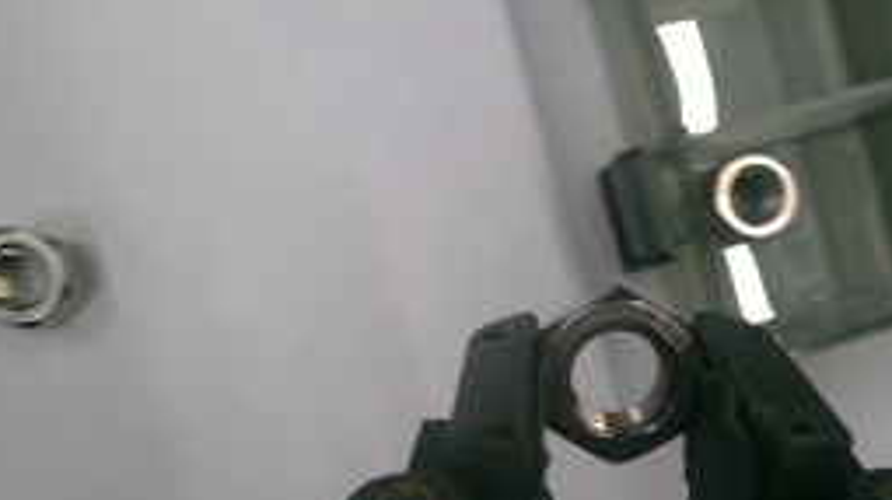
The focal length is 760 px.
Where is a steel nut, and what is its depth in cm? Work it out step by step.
Pixel: (26, 291)
Edge pixels: (22, 229), (22, 326)
Size in pixels = 326 − 229 = 97 px
Physical size ≈ 2.1 cm
Depth = focal length × physical size / size in pixels = 760 × 2.1 / 97 = 16.5 cm
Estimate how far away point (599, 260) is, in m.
0.195
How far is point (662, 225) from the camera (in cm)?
16.4
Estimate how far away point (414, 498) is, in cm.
7.1
